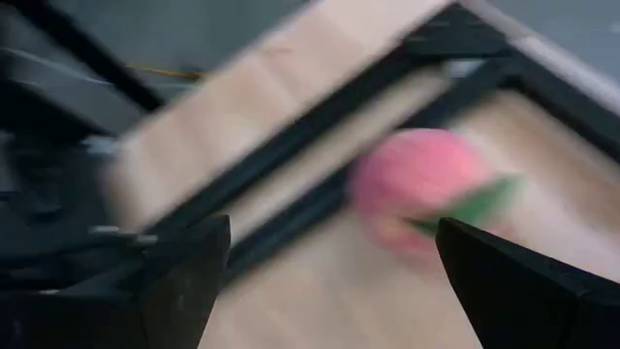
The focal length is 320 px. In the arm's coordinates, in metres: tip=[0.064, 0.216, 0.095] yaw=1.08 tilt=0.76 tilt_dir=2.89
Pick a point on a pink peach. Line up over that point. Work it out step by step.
Pink peach: pixel (416, 189)
Where the gripper would land: (363, 265)
Gap right in the picture ≈ 0.034 m
Gap up in the picture ≈ 0.032 m
Picture right, in the arm's axes = (cos(yaw), sin(yaw)) = (cos(1.08), sin(1.08)) = (0.471, 0.882)
Picture up, in the arm's axes = (-sin(yaw), cos(yaw)) = (-0.882, 0.471)
Move = gap right * picture right + gap up * picture up = 0.034 * (0.471, 0.882) + 0.032 * (-0.882, 0.471) = (-0.012, 0.045) m
New position = tip + move = (0.064, 0.216) + (-0.012, 0.045) = (0.052, 0.261) m
Length of the move = sqrt((-0.012)^2 + 0.045^2) = 0.047 m
Lined up before the move (within 0.02 m)? 0.047 >= 0.02, so no
